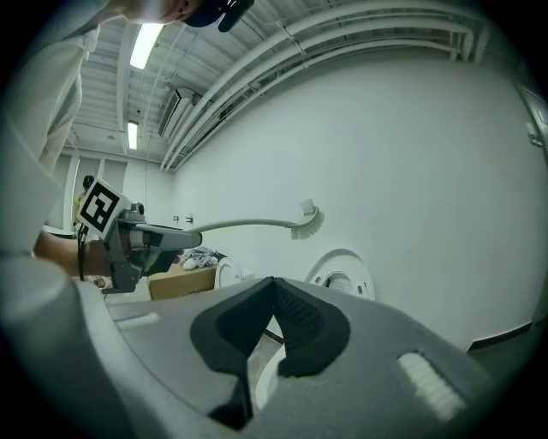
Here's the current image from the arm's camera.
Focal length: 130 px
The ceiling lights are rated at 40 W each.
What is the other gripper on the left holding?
It is holding a brush with a long, curved handle.
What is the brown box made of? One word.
Cardboard
Point <212, 285> — depth? Reply in plain English.
Somewhere near 44.8 in.
Estimate depth: point <259, 150>. Reply in plain English.
Somewhere near 45.5 in.
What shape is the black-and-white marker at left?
The marker is square.
If I'm looking through this camera, how far away is the point at pixel <342, 275>? Reply in plain English.
Somewhere near 24.5 in.
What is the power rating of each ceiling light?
Each ceiling light is rated at 40 W.
